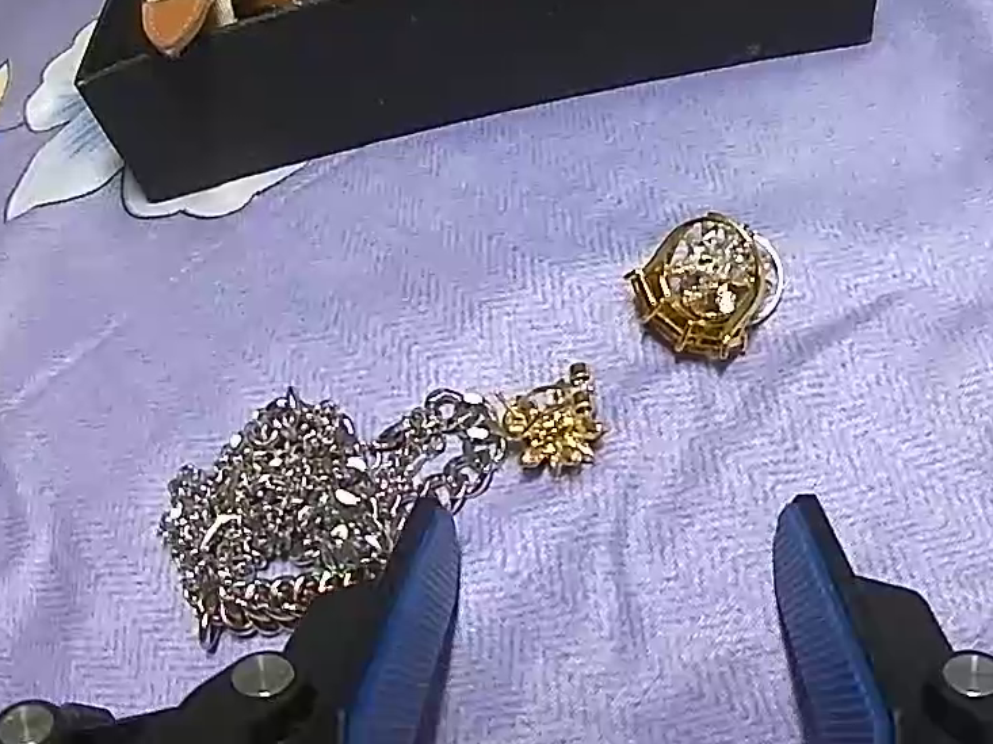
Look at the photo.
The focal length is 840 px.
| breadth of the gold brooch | 2.6 centimetres |
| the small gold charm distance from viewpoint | 13.9 centimetres |
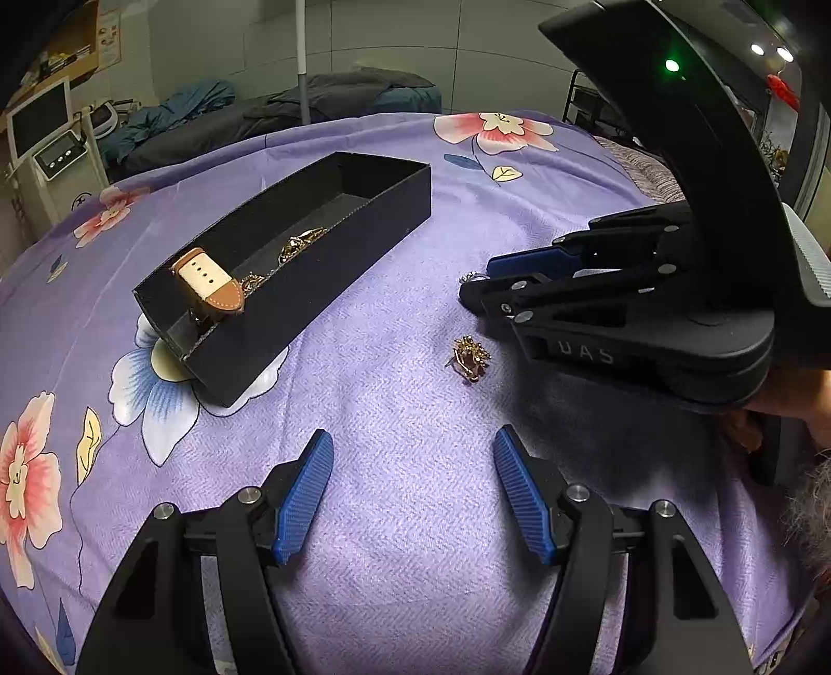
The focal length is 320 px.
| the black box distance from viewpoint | 15.7 centimetres |
